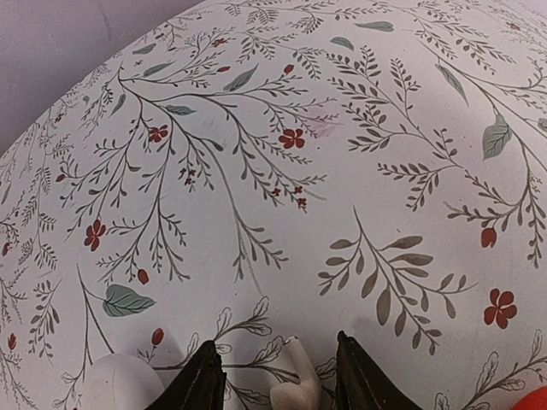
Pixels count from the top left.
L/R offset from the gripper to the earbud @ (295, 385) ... Right: 0.6 cm
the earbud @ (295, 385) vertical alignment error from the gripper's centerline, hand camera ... Down: 1.2 cm
